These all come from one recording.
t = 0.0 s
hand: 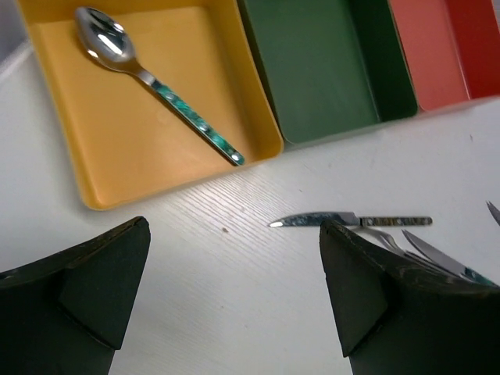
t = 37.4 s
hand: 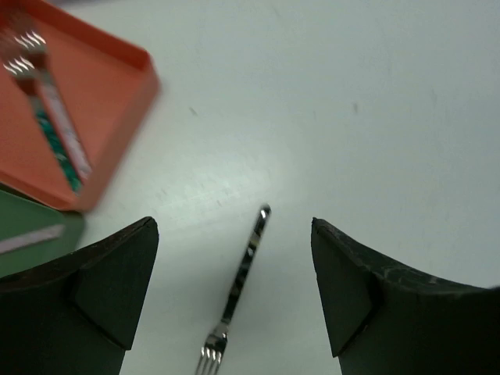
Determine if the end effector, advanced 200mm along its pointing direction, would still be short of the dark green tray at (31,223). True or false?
false
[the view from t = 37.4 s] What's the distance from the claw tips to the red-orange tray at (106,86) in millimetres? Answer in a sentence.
The Euclidean distance from the gripper fingertips to the red-orange tray at (106,86) is 311mm.
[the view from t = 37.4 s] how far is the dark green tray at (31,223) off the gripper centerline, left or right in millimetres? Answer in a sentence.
Seen from the wrist camera, the dark green tray at (31,223) is offset from the fingertips by 234mm to the left.
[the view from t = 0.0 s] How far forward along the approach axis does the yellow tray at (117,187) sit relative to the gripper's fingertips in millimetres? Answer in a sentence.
Looking down the gripper's axis, the fingertips are behind the yellow tray at (117,187) by 108mm.
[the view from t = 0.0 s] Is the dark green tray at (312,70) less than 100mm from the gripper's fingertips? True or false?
false
